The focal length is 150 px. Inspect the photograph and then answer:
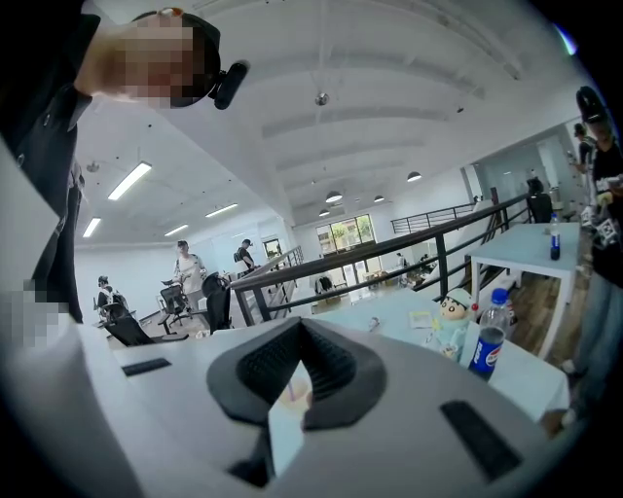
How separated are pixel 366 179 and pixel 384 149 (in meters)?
1.995

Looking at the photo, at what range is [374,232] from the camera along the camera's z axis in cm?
673.5

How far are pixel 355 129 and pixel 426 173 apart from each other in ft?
11.976

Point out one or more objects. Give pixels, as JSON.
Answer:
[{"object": "cup", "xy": [290, 392]}]

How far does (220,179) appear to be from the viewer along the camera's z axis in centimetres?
388.1

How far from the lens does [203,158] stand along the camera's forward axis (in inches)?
106.66

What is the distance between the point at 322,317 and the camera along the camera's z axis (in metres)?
0.748

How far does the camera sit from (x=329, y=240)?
681.8cm

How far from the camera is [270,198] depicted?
281.6 cm

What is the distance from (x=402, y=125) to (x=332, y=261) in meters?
5.084

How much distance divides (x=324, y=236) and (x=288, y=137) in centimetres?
453.6

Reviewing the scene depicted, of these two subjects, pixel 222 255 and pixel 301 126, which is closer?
pixel 301 126

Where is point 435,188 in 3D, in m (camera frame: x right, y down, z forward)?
(4.975, -2.264, 4.258)

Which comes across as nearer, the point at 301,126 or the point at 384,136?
the point at 301,126

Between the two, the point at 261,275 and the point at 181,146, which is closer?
the point at 261,275

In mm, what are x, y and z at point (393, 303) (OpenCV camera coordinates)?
(450, 284, 648)

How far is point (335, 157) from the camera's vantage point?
419.6cm

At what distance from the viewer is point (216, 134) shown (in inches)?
34.64
